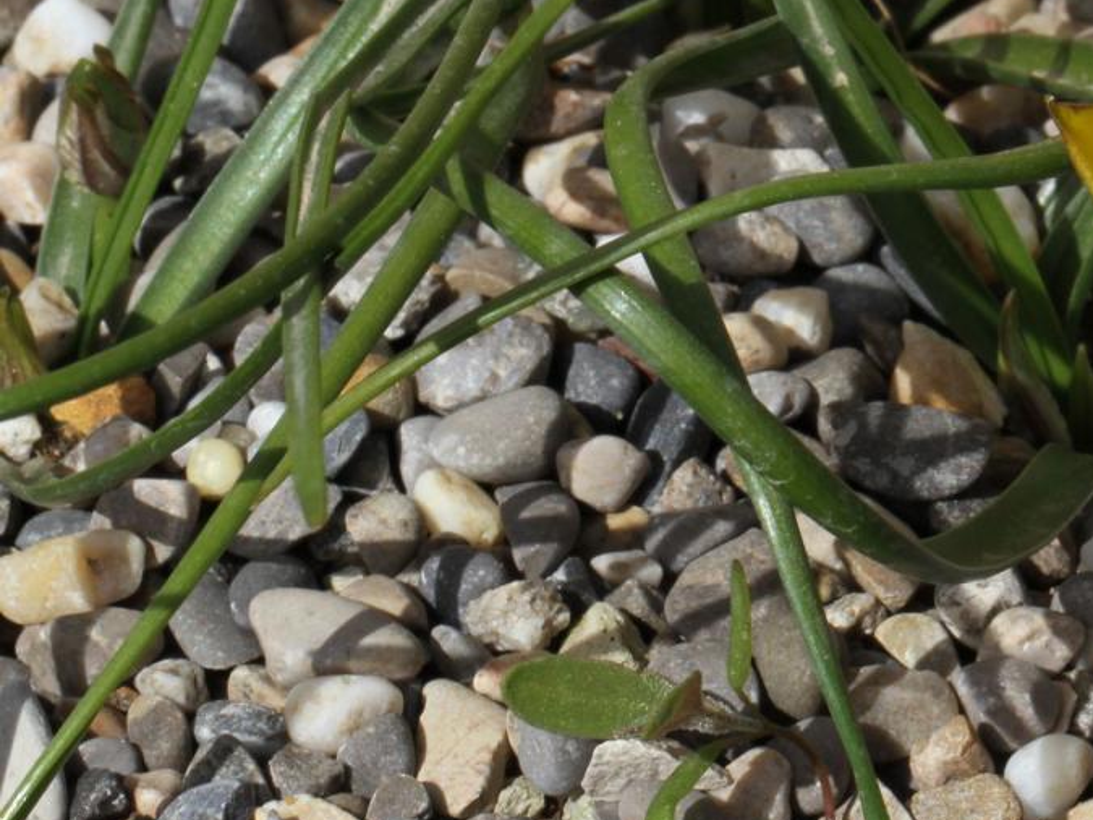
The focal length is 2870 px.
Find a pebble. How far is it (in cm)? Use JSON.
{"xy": [331, 637], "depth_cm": 30.2}
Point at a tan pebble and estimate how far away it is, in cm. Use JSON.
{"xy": [944, 378], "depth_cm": 32.5}
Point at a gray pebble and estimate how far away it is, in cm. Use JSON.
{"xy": [912, 451], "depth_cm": 31.4}
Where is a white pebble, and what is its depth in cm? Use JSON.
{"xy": [337, 707], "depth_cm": 29.7}
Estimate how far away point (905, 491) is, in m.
0.31
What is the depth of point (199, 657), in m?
0.31
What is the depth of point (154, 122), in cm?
32.6
